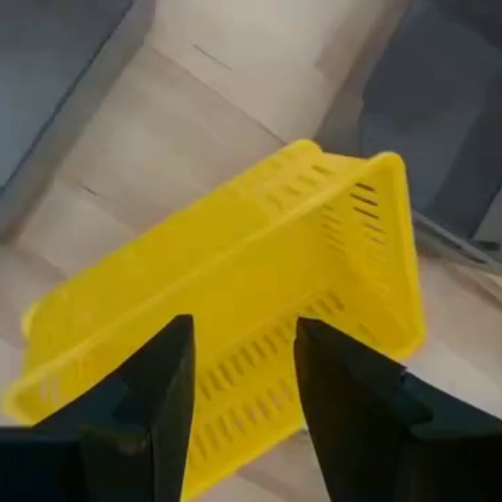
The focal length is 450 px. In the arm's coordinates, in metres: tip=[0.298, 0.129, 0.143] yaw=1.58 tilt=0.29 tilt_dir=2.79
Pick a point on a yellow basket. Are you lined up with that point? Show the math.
Yellow basket: pixel (239, 299)
Going straight down, the gripper lands at: (198, 262)
Error right in the picture ≈ 0.023 m
Error up in the picture ≈ -0.021 m
Picture right, in the arm's axes = (cos(yaw), sin(yaw)) = (cos(1.58), sin(1.58)) = (-0.009, 1.000)
Picture up, in the arm's axes = (-sin(yaw), cos(yaw)) = (-1.000, -0.009)
Move = error right · picture right + error up · picture up = 0.023 · (-0.009, 1.000) + (-0.021) · (-1.000, -0.009) = (0.021, 0.023) m
New position = tip + move = (0.298, 0.129) + (0.021, 0.023) = (0.319, 0.152) m
Distance to move = √(0.021² + 0.023²) = 0.031 m
Lined up (within 0.02 m)? 0.031 ≥ 0.02, so no
